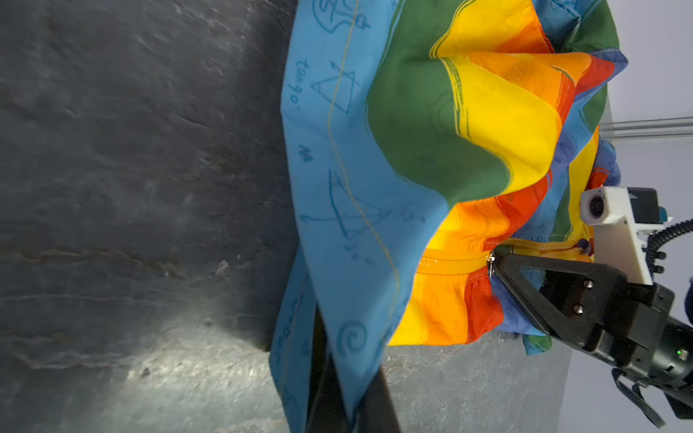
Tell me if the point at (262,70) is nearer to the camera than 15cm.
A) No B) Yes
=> B
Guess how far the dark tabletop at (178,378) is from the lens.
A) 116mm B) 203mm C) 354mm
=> A
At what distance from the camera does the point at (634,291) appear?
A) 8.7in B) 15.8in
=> A
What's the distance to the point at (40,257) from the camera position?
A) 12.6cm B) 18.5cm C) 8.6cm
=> C
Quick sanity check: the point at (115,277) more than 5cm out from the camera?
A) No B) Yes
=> B
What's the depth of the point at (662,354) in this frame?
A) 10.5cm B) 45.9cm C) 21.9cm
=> C
